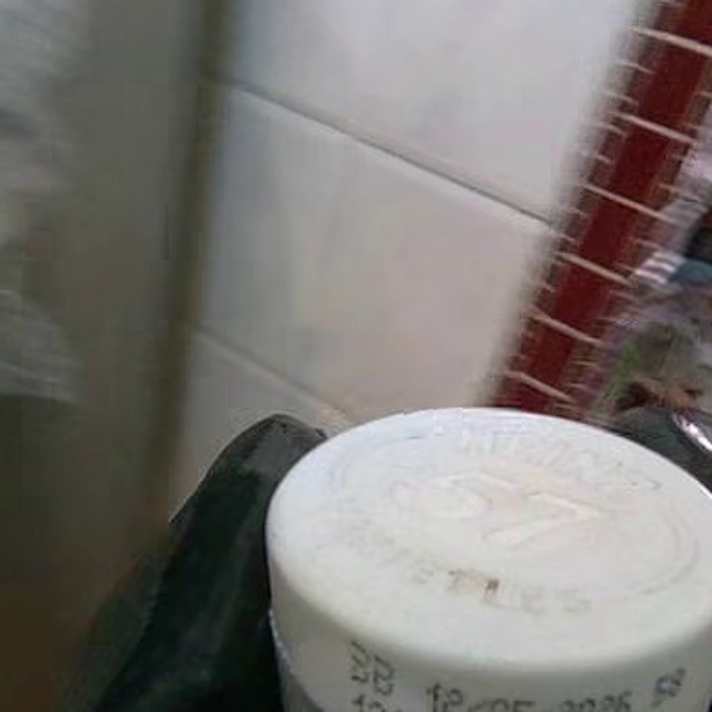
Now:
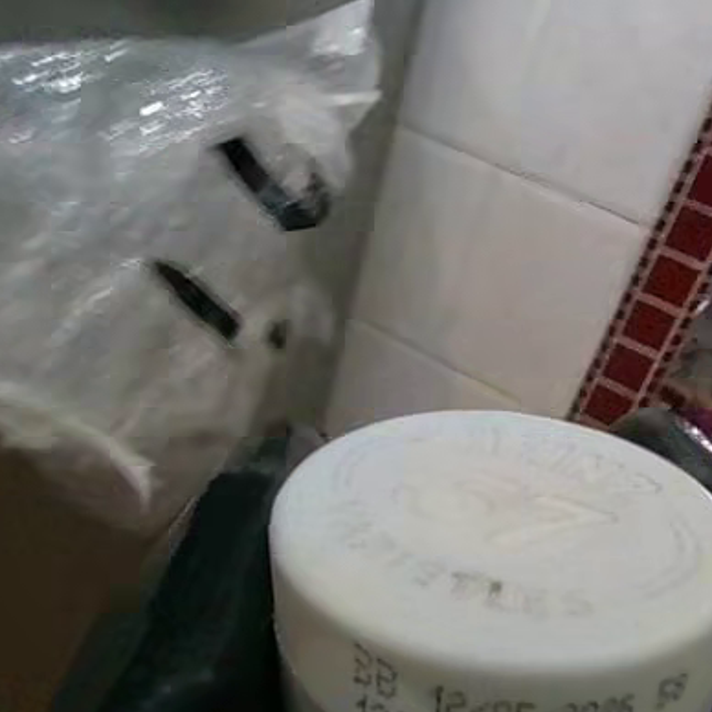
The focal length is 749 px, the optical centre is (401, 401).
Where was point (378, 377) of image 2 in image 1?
[231, 403]
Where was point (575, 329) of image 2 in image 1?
[460, 352]
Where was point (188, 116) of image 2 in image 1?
out of view
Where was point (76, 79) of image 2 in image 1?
out of view
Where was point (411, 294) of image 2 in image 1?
[263, 301]
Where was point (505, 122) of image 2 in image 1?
[362, 75]
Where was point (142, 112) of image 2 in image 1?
out of view
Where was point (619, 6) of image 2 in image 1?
out of view
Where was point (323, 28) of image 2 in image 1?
out of view
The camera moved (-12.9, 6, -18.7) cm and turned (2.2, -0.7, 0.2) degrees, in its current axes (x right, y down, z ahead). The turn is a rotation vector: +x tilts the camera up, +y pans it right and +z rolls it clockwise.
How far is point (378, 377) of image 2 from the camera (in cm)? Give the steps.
In image 1: (231, 403)
Lens distortion: small
Corrected for the turn = (231, 403) rotated by (-2.2, 0.7, -0.2) degrees = (241, 432)
Disparity in x = 241 − 378 = -137 px
Pixels from centre = 241 − 401 = -160 px
Depth = (focal length × move right − pixels from centre × move ahead) ÷ disparity = (749 × (-12.9) − (-160) × (-18.7)) ÷ (-137) = (-9662.1 − 2992) ÷ (-137) = -12654.1 ÷ (-137) = 92.4 cm
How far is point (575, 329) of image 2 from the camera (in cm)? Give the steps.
In image 1: (460, 352)
Lens distortion: small
Corrected for the turn = (460, 352) rotated by (-2.2, 0.7, -0.2) degrees = (469, 381)
Disparity in x = 469 − 575 = -106 px
Pixels from centre = 469 − 401 = 68 px
Depth = (focal length × move right − pixels from centre × move ahead) ÷ disparity = (749 × (-12.9) − 68 × (-18.7)) ÷ (-106) = (-9662.1 − (-1271.6)) ÷ (-106) = -8390.5 ÷ (-106) = 79.2 cm
